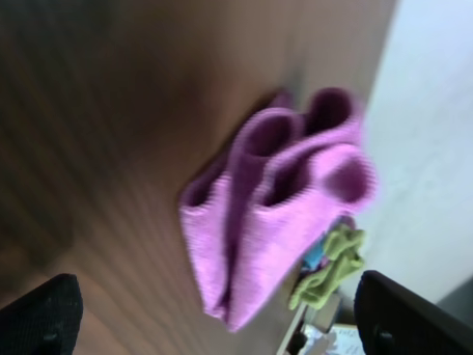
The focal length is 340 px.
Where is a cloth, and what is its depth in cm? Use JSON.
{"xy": [344, 240], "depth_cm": 67.4}
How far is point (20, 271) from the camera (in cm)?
9.9
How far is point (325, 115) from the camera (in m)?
0.20
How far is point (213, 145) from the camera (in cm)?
16.9
